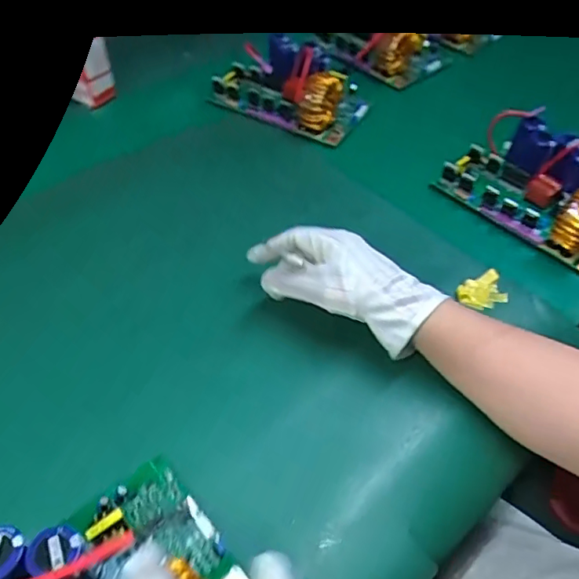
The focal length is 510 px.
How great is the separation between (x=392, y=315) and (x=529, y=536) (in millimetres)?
304

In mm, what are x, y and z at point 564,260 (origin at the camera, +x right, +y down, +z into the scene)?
(279, -30, 522)

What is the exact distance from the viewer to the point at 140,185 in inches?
20.97

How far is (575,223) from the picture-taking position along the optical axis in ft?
1.641

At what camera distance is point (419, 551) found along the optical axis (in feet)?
1.145

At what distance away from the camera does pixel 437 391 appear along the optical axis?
0.420 meters

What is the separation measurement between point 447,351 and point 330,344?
9.9cm

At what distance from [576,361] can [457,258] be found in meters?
0.178

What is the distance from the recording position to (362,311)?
0.405 metres

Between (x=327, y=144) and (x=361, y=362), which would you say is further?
(x=327, y=144)

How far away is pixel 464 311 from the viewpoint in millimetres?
400

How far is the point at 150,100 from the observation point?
694mm

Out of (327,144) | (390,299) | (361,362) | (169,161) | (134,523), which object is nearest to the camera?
(134,523)

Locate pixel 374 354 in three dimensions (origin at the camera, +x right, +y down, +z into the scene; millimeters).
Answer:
(71, 54, 430)

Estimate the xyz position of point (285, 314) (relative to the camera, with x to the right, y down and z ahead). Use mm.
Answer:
(-3, 23, 458)

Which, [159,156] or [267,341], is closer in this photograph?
[267,341]

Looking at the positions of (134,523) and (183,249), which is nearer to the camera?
(134,523)

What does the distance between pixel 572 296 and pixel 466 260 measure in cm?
10.4

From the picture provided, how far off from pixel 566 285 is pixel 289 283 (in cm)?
28.2

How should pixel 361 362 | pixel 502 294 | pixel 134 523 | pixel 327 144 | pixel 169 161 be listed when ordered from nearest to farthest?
pixel 134 523 → pixel 361 362 → pixel 502 294 → pixel 169 161 → pixel 327 144

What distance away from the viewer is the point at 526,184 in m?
0.582

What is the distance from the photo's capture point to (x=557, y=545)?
0.514 m

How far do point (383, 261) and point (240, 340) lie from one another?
0.154 metres
